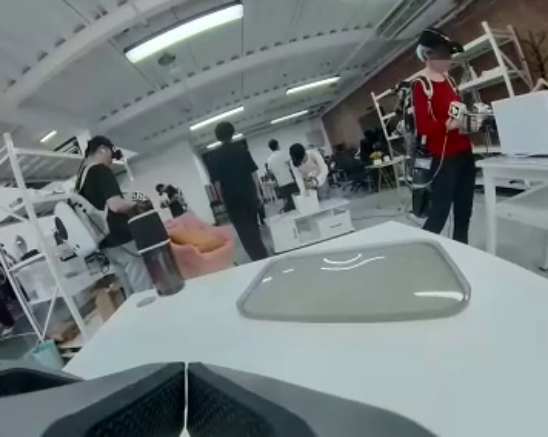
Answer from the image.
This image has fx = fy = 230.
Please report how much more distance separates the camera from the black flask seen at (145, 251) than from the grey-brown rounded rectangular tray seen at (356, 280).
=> 0.10 metres
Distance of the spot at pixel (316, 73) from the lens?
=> 5.33 metres
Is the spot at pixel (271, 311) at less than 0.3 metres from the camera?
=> no
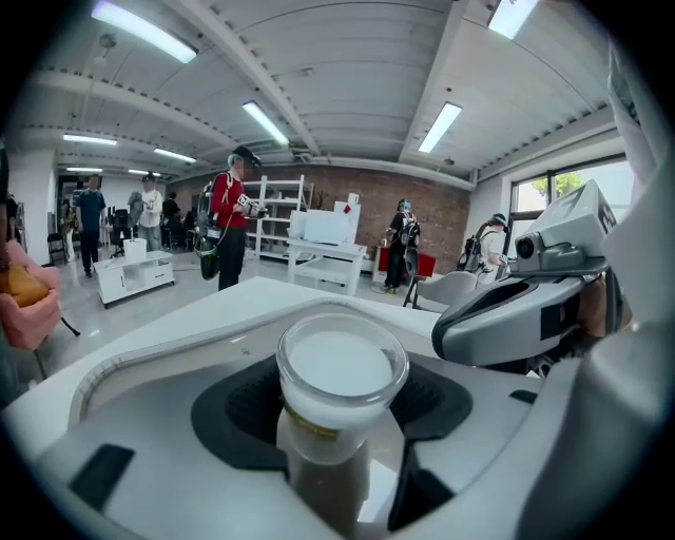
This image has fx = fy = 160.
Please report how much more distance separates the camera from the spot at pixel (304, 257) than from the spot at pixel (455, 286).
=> 2.01 metres
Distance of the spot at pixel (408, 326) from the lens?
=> 0.24 metres
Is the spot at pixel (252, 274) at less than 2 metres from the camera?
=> no
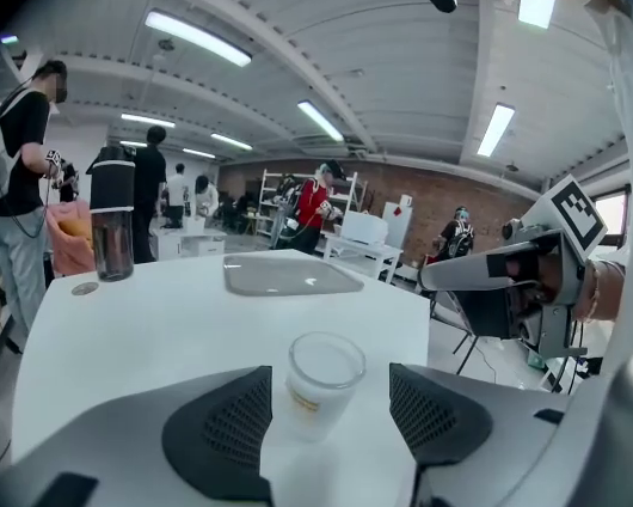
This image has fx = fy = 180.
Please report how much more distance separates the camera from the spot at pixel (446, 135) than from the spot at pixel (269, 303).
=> 2.12 metres
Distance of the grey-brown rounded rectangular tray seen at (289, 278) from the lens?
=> 0.47 metres
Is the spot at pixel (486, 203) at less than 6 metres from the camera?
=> yes
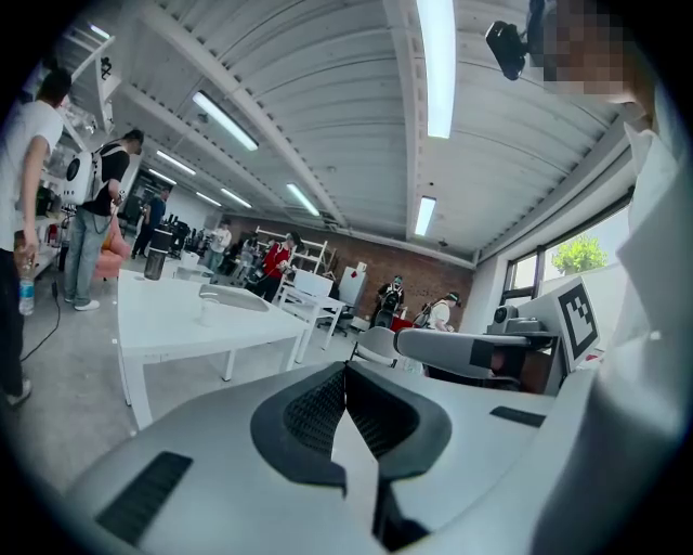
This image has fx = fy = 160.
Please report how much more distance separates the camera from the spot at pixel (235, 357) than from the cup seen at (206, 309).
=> 0.95 metres
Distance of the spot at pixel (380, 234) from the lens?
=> 4.80 metres
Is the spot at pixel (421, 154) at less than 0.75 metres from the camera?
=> no
